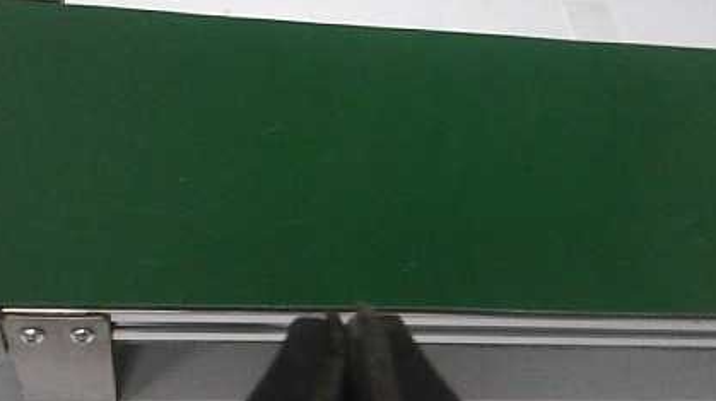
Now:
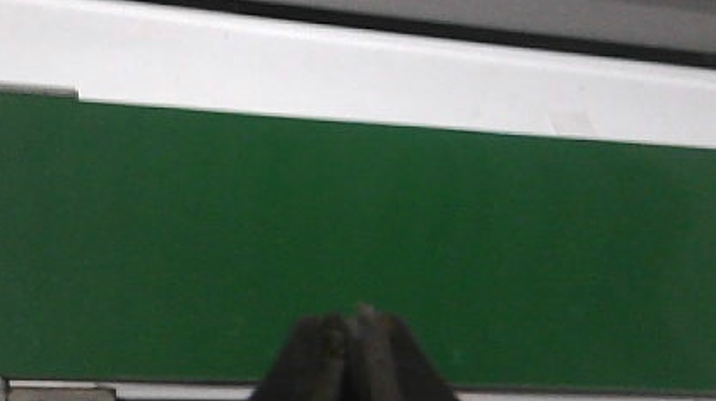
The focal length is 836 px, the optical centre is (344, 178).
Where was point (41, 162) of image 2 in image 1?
[27, 74]
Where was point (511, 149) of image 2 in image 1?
[518, 53]
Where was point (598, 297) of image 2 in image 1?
[599, 215]
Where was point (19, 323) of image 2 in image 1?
[9, 247]
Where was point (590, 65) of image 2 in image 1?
out of view
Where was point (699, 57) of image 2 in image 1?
out of view
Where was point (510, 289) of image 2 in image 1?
[508, 207]
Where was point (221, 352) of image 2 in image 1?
[213, 276]
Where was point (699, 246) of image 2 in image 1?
[708, 158]
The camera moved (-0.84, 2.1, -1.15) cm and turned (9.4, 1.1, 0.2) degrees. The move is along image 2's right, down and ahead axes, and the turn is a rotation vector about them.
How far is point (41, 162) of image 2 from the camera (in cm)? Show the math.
In image 1: (27, 74)
Lens distortion: small
Without the rotation = (27, 74) rotated by (-9.4, -1.1, -0.2) degrees = (11, 213)
Disparity in y = 213 − 162 = 51 px
Pixels from centre = 213 − 178 = 35 px
Depth = (focal length × move down − pixels from centre × move ahead) / disparity = (836 × 2.1 − 35 × (-1.15)) / 51 = (1755.6 − (-40.25)) / 51 = 1795.85 / 51 = 35.2 cm
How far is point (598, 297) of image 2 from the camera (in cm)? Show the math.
In image 1: (599, 215)
Lens distortion: small
Without the rotation = (599, 215) rotated by (-9.4, -1.1, -0.2) degrees = (587, 353)
Disparity in y = 353 − 297 = 56 px
Pixels from centre = 353 − 178 = 175 px
Depth = (focal length × move down − pixels from centre × move ahead) / disparity = (836 × 2.1 − 175 × (-1.15)) / 56 = (1755.6 − (-201.25)) / 56 = 1956.85 / 56 = 34.9 cm
